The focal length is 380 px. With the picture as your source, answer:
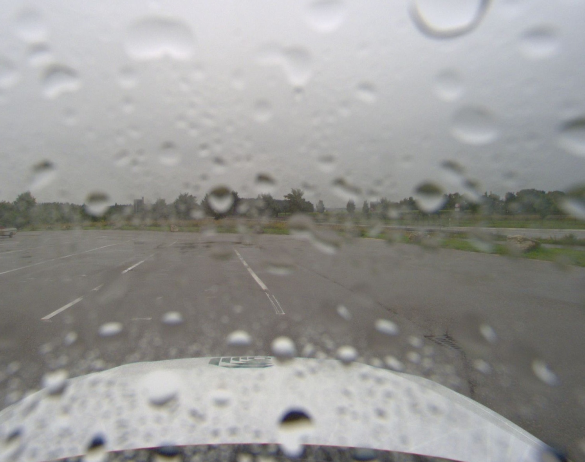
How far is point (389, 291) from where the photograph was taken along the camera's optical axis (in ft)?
25.5

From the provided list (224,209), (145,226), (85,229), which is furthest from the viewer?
(224,209)

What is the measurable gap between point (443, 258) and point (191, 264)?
7.98 meters

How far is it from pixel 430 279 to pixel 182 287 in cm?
554

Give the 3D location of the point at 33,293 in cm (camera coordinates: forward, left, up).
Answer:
(726, 542, -130)

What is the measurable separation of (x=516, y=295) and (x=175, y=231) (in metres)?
34.2

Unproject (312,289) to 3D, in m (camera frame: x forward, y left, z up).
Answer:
(7.86, -0.34, -1.16)

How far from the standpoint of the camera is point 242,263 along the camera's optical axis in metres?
12.1

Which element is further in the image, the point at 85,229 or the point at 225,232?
the point at 85,229

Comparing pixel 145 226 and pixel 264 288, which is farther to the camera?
pixel 145 226

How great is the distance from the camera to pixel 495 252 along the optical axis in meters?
14.3

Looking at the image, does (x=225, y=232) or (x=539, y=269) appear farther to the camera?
(x=225, y=232)

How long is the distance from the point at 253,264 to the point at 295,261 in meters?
1.46

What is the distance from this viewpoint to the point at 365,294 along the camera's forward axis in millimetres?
7484

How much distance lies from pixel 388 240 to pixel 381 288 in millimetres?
13104

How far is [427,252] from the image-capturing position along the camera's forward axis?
48.8ft

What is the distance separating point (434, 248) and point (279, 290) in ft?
32.5

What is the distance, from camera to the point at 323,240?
22.2 m

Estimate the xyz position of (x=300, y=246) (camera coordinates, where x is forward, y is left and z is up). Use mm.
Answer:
(19144, -226, -718)

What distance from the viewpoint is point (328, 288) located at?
7.98m

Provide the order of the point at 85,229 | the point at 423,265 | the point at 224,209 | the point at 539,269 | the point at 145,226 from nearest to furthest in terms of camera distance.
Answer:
the point at 539,269 → the point at 423,265 → the point at 145,226 → the point at 85,229 → the point at 224,209

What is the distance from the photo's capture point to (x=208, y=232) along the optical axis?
111 feet

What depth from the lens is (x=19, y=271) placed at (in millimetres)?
9955
